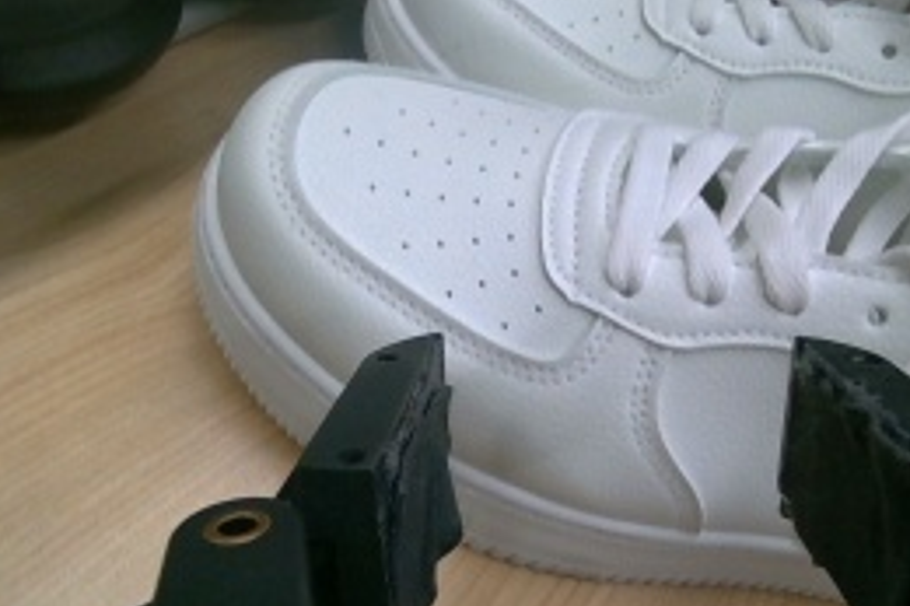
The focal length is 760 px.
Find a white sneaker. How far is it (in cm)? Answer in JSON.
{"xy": [425, 204], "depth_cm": 15.5}
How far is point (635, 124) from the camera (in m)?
0.168
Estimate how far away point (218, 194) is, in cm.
16.2
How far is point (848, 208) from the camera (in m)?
0.159
